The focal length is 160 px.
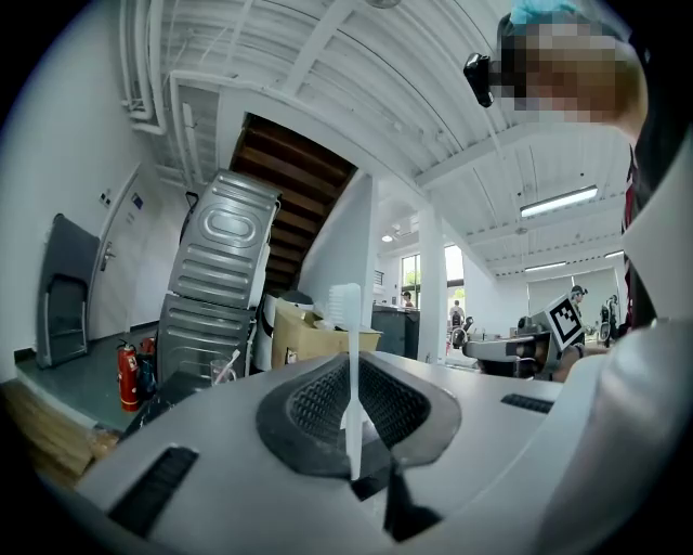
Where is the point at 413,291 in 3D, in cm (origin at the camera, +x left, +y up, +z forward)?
(-178.5, -44.4, 433.3)

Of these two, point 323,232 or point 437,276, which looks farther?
point 323,232

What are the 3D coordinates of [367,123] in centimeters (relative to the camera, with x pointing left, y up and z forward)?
(-18.9, 151.4, 127.2)

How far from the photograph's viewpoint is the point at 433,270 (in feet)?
5.76

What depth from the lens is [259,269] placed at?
38.03 inches

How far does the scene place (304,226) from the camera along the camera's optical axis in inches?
82.01

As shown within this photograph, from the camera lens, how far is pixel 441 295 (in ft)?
5.38

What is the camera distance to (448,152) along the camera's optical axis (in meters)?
1.38

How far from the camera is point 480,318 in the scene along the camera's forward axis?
4841 millimetres

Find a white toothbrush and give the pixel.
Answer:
[353, 371]

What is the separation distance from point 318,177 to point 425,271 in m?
1.69

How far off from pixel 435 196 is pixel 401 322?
177.6 cm

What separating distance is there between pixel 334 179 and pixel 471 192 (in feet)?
6.24

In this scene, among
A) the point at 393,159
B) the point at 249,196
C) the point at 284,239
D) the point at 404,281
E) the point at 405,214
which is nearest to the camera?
the point at 249,196

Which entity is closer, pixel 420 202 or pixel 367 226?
pixel 367 226

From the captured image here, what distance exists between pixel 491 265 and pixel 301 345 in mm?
5457

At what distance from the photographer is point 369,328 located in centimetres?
108.1

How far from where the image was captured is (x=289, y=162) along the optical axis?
1.53 m
